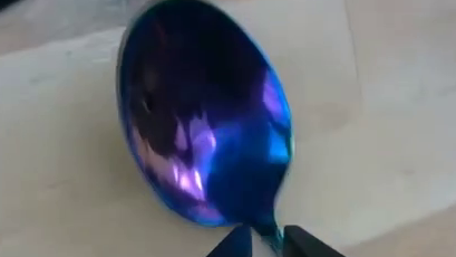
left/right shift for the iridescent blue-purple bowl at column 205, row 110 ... left by 1.8cm
